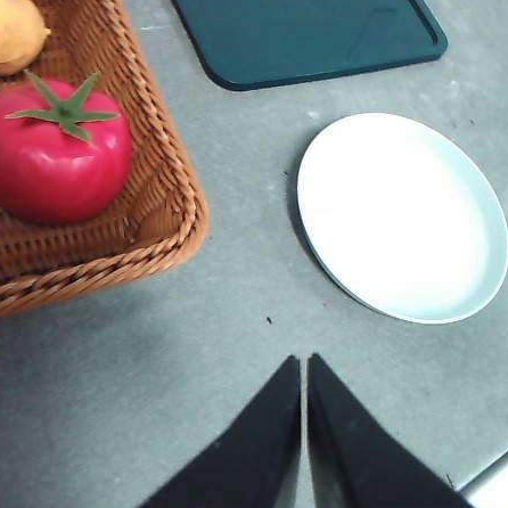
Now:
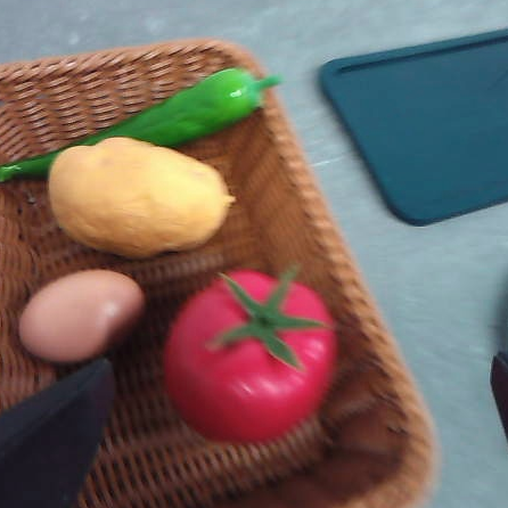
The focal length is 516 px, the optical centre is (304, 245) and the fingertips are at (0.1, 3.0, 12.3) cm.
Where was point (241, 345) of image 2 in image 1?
[40, 124]
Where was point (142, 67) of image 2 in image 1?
out of view
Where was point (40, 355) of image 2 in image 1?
out of view
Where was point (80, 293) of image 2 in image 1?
out of view
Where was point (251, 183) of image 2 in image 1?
[72, 29]
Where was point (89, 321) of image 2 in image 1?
out of view
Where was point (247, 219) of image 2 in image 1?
[68, 63]
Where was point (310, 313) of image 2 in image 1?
[105, 109]
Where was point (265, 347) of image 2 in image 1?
[62, 128]
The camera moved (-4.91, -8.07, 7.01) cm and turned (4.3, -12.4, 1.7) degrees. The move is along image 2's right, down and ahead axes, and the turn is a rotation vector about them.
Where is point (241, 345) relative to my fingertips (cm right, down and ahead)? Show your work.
In image 1: (40, 124)
Lens distortion: small
Corrected for the turn = (40, 124) rotated by (-4.3, 12.4, -1.7) degrees = (169, 178)
Disparity in y = 178 - 345 = -167 px
Pixels from centre = 178 - 245 = -67 px
Depth = (focal length * move down - pixels from centre * move ahead) / disparity = (516 * (-8.07) - (-67) * 7.01) / (-167) = (-4164.12 - (-469.67)) / (-167) = -3694.45 / (-167) = 22.1 cm
Right of the camera = (x - centre x) * depth / focal length = (241 - 304) * 22.1 / 516 = -2.7 cm
Down from the camera = (y - centre y) * depth / focal length = (345 - 245) * 22.1 / 516 = 4.3 cm
From the fingertips = (right, down, depth) - fingertips = (-2.7, 4.3, 22.1) - (0.1, 3.0, 12.3) = (-2.8, 1.3, 9.8) cm
Between the fingers? no
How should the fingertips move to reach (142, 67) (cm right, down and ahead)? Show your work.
In image 1: out of view, so can't triangulate
Estimated depth ~ 32.8 cm
Right of the camera ~ -10.2 cm
Down from the camera ~ -11.2 cm
From the fingertips = (right, down, depth) - fingertips = (-10.2, -11.2, 32.8) - (0.1, 3.0, 12.3) = (-10.3, -14.2, 20.5) cm
Between the fingers? no
